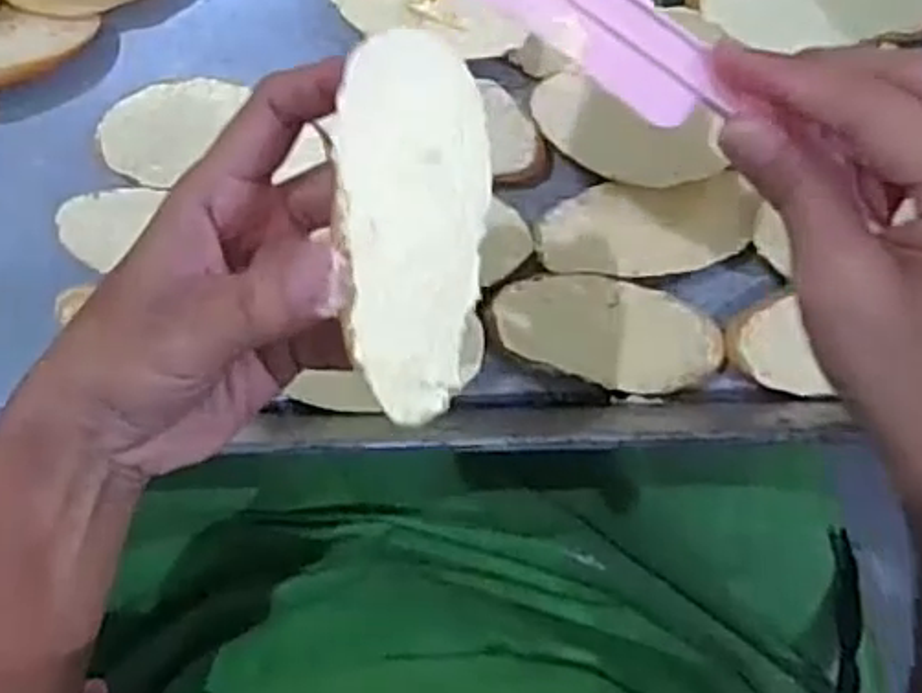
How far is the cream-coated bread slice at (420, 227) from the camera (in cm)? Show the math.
Edge pixels: (400, 27), (422, 426)
Physical size ≈ 9.9 cm
Size in pixels = sqrt((422 - 400)^2 + (426 - 27)^2) = 400 px
Focal length ≈ 1020 px
Distance from the camera = focal length * physical size / size in pixels = 1020 * 9.9 / 400 = 25.2 cm
